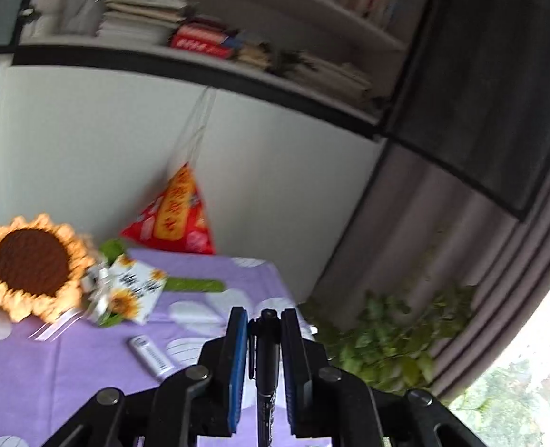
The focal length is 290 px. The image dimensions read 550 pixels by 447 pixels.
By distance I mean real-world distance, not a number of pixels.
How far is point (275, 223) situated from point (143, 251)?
0.433m

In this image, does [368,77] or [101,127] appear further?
[368,77]

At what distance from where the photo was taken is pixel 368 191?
953 millimetres

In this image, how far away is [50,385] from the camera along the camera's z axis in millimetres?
225

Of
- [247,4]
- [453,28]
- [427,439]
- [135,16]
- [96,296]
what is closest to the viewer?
[427,439]

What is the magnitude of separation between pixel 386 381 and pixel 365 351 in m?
0.123

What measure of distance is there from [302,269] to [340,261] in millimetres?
151

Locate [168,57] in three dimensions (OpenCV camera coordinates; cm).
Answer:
(-22.5, -36.2, 52.7)

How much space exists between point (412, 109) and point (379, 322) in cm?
60.6

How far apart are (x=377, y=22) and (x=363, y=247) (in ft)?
2.553

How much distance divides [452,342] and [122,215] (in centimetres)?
91.4

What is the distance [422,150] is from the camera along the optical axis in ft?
2.283

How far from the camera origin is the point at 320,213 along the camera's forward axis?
0.901 metres

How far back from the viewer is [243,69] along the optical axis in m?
0.608

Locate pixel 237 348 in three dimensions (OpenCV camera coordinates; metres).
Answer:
(-0.012, 0.040, 0.087)

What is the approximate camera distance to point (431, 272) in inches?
27.50

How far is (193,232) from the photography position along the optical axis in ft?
1.907

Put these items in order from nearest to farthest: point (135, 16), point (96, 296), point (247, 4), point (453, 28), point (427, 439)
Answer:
point (427, 439) → point (96, 296) → point (135, 16) → point (453, 28) → point (247, 4)

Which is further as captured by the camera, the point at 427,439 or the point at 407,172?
the point at 407,172

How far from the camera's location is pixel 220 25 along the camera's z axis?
0.645m

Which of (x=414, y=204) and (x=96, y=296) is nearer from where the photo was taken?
(x=96, y=296)

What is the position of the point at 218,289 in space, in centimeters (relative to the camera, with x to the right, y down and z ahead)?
(-9.7, 11.3, 48.6)

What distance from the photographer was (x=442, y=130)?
0.665 metres
